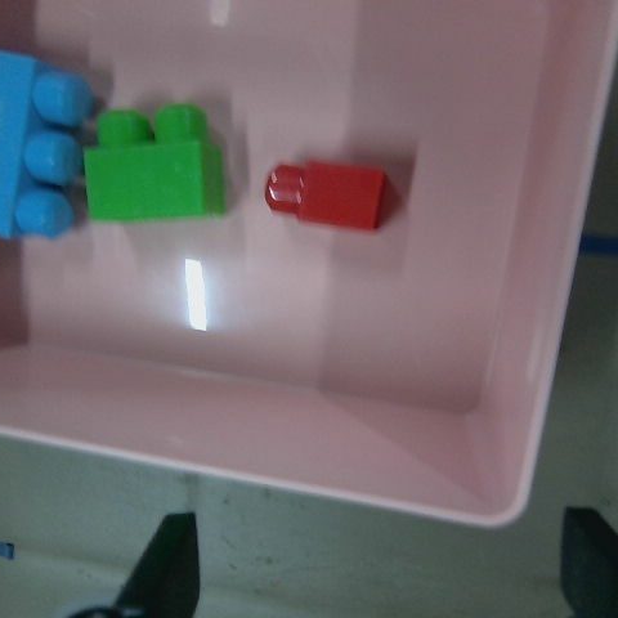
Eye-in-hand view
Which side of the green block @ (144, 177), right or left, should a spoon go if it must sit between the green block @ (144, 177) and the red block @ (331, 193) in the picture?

right

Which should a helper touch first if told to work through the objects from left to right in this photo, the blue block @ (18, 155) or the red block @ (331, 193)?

the blue block

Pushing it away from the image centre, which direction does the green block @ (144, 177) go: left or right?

left

